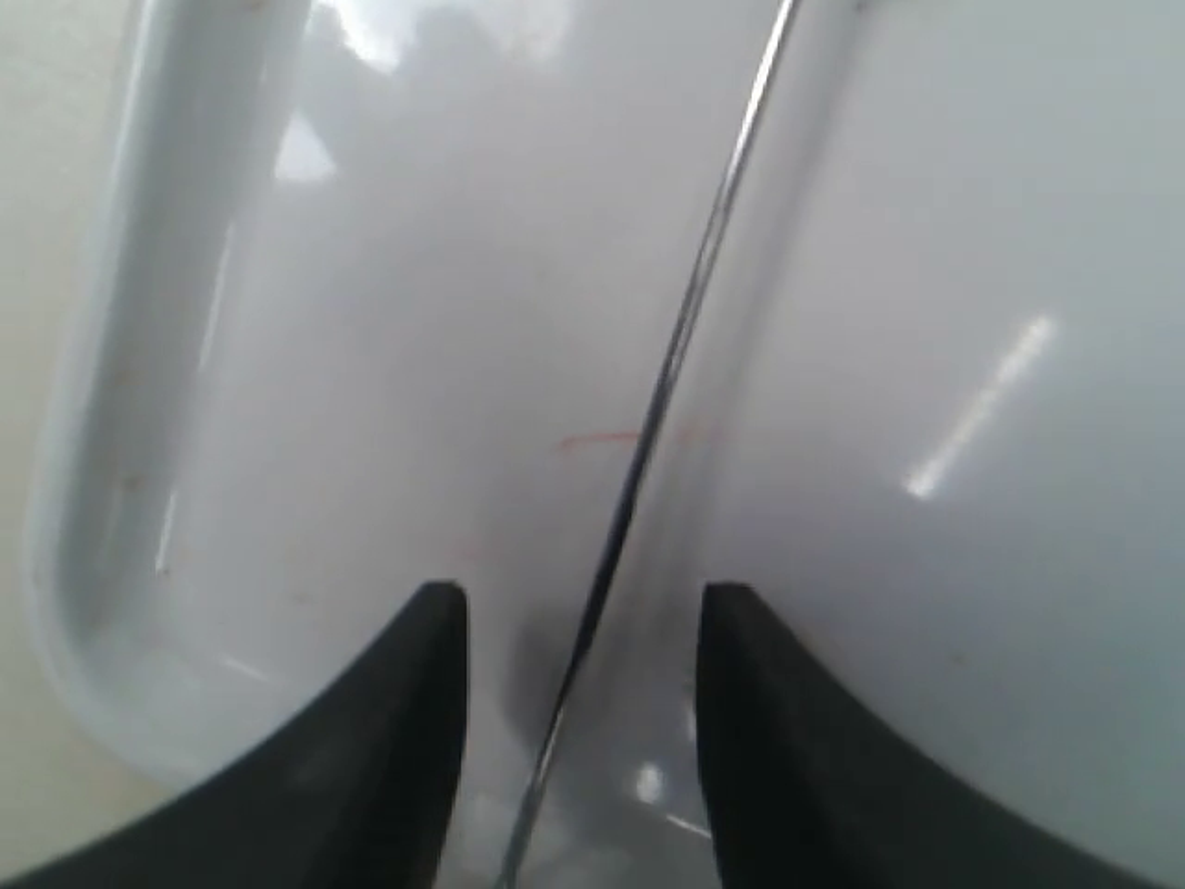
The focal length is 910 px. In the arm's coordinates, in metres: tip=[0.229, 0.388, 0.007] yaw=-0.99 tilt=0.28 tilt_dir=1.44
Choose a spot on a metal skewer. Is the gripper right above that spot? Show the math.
Metal skewer: at (737, 162)
Spot straight below the gripper: (600, 619)
Offset right in the image ≈ 0.016 m
Offset up in the image ≈ 0.063 m
Image right, in the arm's axes = (cos(yaw), sin(yaw)) = (cos(-0.99), sin(-0.99)) = (0.549, -0.836)
Image up, in the arm's axes = (-sin(yaw), cos(yaw)) = (0.836, 0.549)
Move = offset right × image right + offset up × image up = 0.016 × (0.549, -0.836) + 0.063 × (0.836, 0.549) = (0.061, 0.021) m
Target = tip + move = (0.229, 0.388) + (0.061, 0.021) = (0.290, 0.409) m
Distance to move = √(0.061² + 0.021²) = 0.065 m
Lined up (within 0.02 m)? 0.065 ≥ 0.02, so no
